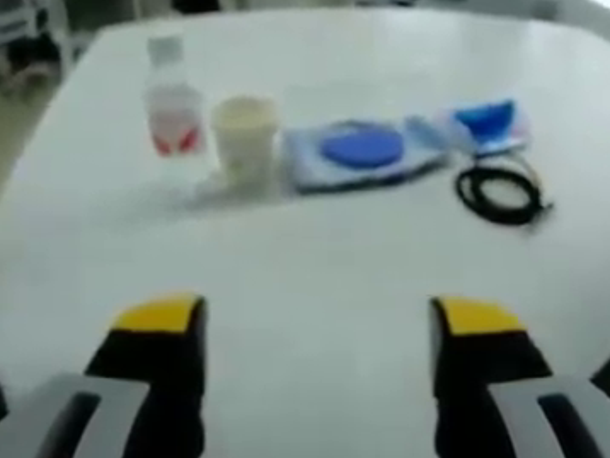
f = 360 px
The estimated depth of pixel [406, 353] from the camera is 0.262 m.
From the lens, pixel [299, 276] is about 0.314 m away.
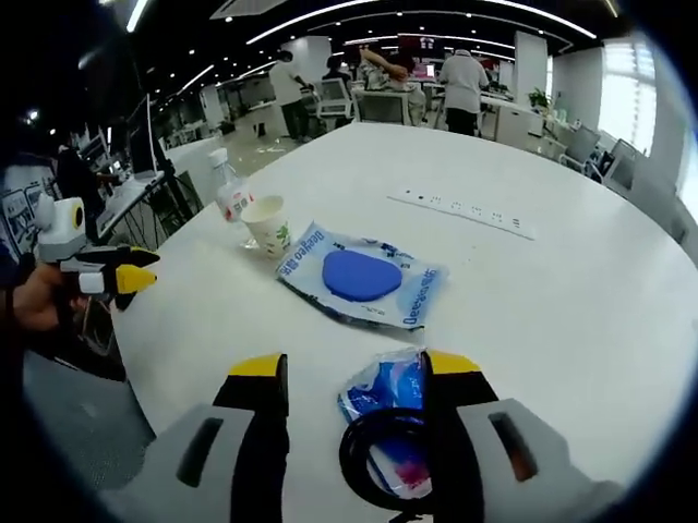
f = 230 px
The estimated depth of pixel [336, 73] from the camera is 2.181 m.
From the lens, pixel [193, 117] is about 4.086 m away.
